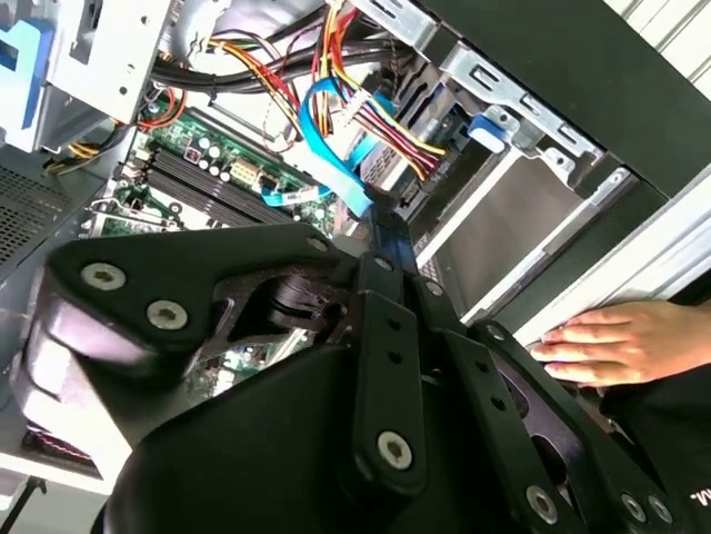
the point at (21, 22) observed depth	156 millimetres
the point at (543, 107) depth	176 millimetres
the point at (337, 450) depth	68 millimetres
the point at (607, 453) camera range	91 millimetres
the point at (324, 220) z distance from camera	377 millimetres
